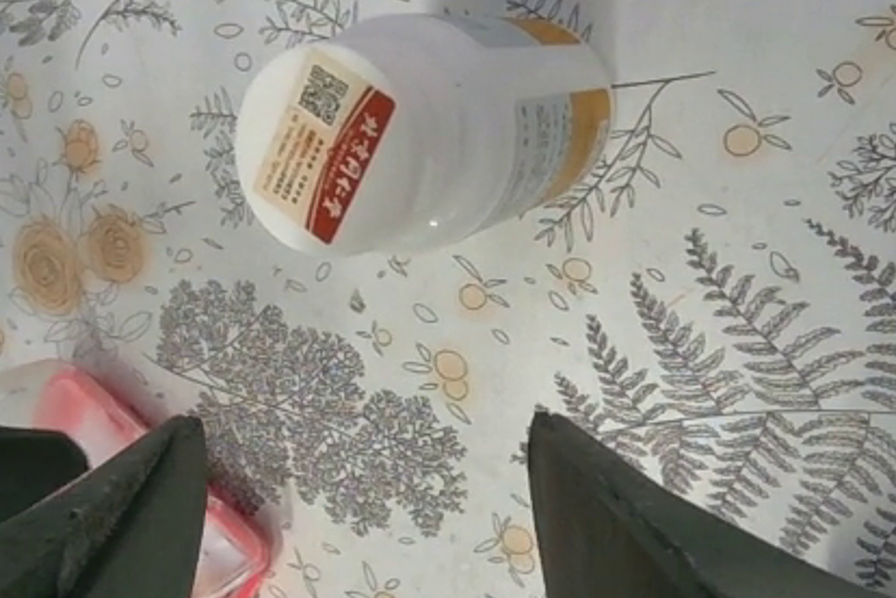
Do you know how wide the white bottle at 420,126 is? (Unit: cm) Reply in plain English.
The width of the white bottle at 420,126 is 4.6 centimetres.
